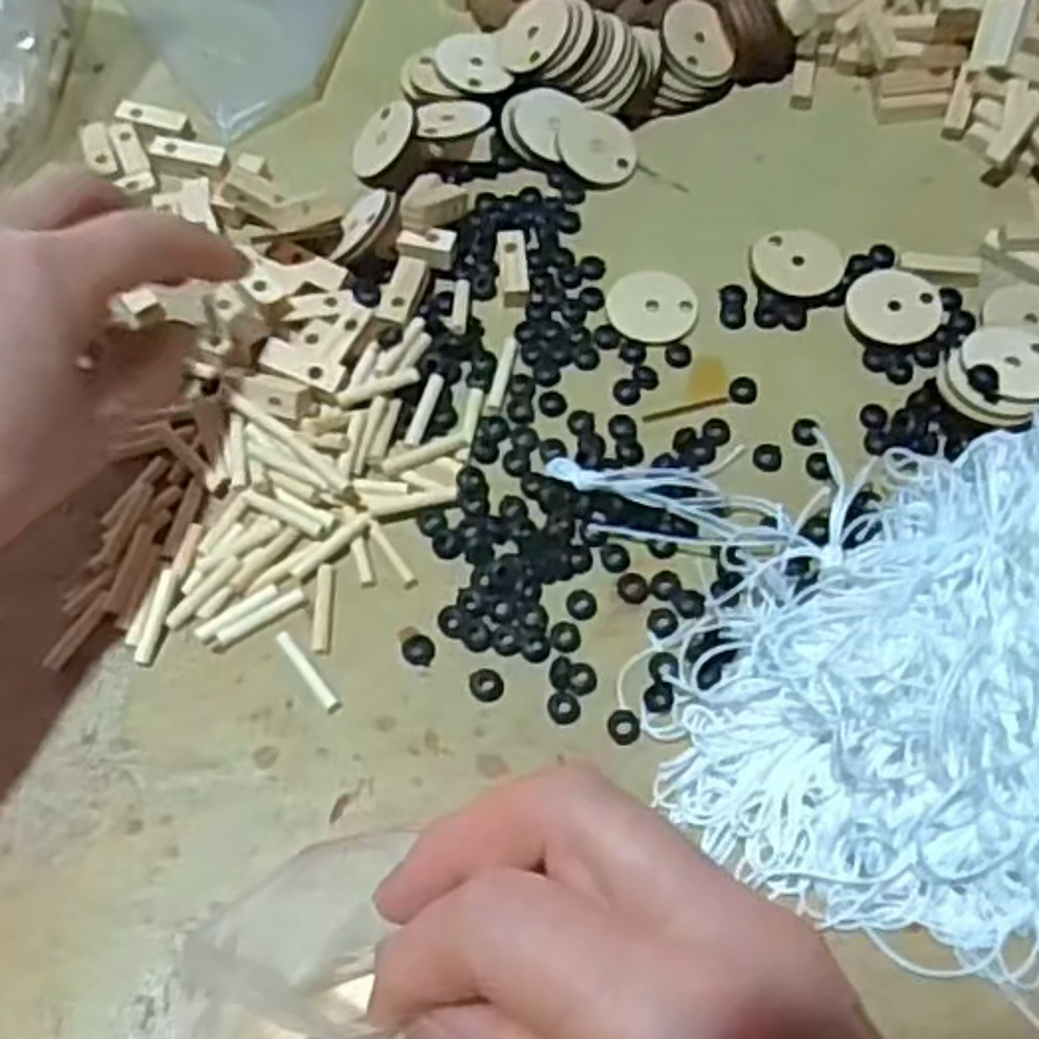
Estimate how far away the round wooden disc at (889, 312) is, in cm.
41.2
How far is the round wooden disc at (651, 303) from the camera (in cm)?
41.9
